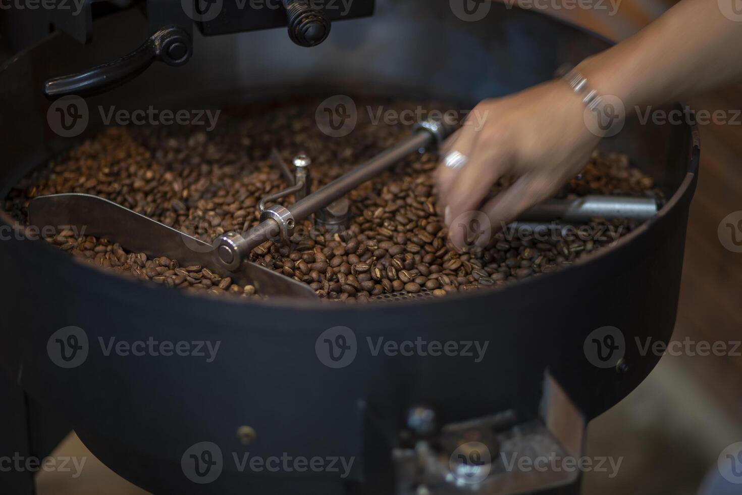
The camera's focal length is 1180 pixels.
Prompt: What's the distance to the metal stirring arm seen at (151, 240) from the camera position?
a) 1589 mm
b) 2934 mm
c) 861 mm
Response: c)

Prompt: Can you measure the metal shaft seen at (335, 190) to the metal cylinder seen at (592, 209)?
a) 342 mm
b) 204 mm
Response: b)

Prompt: Quick check: how far is the metal stirring arm seen at (151, 240) from the spot at (507, 207)?
a) 517 mm
b) 259 mm
Response: b)

Prompt: I'd like the distance from the camera to the metal cylinder seen at (592, 209).
a) 1927 mm
b) 927 mm
Response: b)

Prompt: Estimate the depth separation of the metal shaft seen at (335, 190) relative to the spot at (133, 352).
a) 154 mm
b) 267 mm
Response: a)

